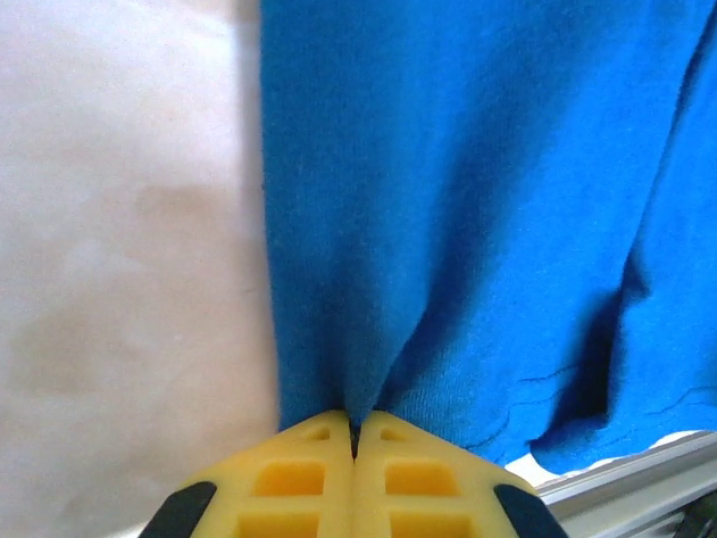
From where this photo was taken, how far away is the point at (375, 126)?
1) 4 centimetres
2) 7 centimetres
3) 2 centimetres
2)
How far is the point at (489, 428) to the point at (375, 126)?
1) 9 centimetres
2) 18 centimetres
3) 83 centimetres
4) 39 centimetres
1)
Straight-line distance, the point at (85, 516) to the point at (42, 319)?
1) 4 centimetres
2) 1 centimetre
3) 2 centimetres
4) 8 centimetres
1)
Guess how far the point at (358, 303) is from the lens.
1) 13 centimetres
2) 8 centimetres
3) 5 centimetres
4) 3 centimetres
2)
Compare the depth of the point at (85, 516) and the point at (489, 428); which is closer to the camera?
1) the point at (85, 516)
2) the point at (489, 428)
1)
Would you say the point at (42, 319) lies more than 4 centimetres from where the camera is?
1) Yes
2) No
1)
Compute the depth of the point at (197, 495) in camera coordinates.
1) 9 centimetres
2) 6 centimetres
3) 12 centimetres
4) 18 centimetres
2)
